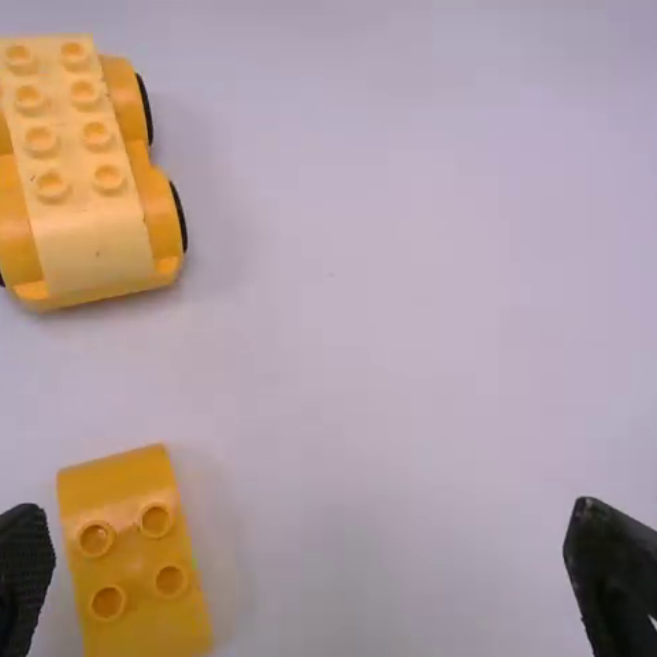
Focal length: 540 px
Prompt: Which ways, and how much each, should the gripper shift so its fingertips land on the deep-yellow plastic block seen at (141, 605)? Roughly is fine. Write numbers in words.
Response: Four centimetres left, then five centimetres down, then two centimetres forward.

